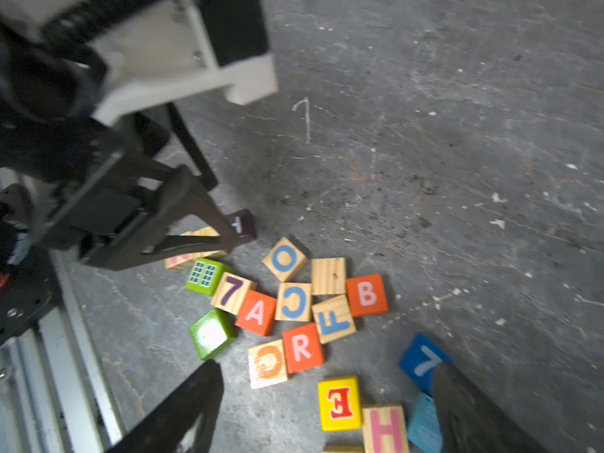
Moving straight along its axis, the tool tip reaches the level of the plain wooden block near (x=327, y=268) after 12cm.
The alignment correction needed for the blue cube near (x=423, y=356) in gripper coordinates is 7cm right and 8cm down.
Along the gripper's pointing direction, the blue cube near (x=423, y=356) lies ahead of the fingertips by 7cm.
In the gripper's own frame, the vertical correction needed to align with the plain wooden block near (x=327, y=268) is 4cm down.
